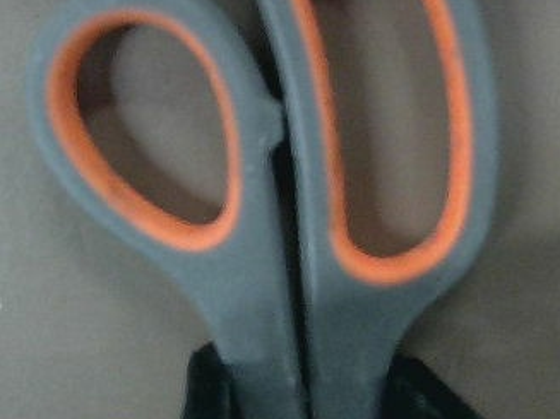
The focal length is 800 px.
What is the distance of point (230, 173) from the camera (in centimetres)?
13.4

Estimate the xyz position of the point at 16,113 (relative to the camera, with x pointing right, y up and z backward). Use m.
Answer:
(-0.051, 0.019, -0.154)

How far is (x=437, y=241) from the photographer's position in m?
0.138

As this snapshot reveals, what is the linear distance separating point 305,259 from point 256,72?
32 millimetres

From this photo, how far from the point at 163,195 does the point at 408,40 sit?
5.2cm

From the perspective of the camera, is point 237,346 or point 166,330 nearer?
point 237,346

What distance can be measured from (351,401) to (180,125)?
0.189ft

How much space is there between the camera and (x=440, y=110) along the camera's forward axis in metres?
0.142

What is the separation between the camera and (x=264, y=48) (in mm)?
142

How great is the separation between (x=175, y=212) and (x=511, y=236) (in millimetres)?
63

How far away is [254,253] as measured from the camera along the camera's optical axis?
13.4cm

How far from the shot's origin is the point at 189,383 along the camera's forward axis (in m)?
0.138

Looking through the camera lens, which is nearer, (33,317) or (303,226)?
(303,226)

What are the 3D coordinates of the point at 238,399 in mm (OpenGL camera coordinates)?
(-7, -33, -140)

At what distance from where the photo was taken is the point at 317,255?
0.442ft

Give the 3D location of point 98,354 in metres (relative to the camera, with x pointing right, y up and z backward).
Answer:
(-0.037, -0.030, -0.162)

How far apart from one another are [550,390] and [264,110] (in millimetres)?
80

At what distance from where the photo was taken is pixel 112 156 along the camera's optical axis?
5.75 inches

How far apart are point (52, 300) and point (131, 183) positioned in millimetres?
33

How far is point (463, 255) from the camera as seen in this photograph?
0.138 metres

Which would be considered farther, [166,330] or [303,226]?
[166,330]
